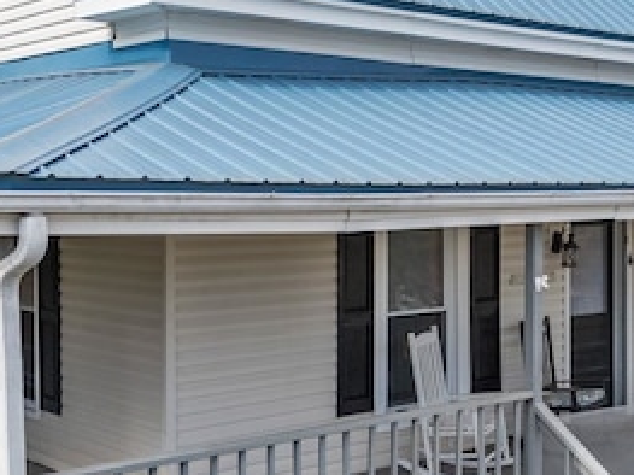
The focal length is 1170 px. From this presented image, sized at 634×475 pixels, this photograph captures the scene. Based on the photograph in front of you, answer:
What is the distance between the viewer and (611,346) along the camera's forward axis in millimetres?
11436

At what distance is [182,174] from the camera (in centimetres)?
598

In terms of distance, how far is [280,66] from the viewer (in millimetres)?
9306

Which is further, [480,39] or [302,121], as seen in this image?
[480,39]

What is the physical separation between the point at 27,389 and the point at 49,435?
0.56 metres

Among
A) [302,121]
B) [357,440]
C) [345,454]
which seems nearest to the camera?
[345,454]

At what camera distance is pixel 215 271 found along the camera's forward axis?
8.78 metres

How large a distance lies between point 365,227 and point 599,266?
5.32 m

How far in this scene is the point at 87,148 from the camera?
6.20 metres

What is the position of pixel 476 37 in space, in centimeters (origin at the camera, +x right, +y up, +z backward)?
(141, 177, -1033)

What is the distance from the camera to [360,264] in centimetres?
953

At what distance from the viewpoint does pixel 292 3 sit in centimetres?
907

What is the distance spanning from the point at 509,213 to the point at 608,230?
177 inches

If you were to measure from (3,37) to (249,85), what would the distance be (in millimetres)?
3278

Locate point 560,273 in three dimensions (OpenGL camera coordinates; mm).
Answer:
(2332, -344, -10999)

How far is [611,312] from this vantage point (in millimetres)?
11353

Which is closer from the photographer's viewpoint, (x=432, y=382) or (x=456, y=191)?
(x=456, y=191)

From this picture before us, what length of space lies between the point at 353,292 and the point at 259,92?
74.9 inches

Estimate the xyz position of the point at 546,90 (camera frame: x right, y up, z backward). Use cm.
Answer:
(218, 140, -1100)

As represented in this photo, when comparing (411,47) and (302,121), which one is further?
(411,47)

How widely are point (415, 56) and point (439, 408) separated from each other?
4.18 m

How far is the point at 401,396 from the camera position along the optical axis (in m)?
9.77

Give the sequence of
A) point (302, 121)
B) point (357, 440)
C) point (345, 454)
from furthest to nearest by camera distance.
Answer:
point (357, 440) > point (302, 121) > point (345, 454)
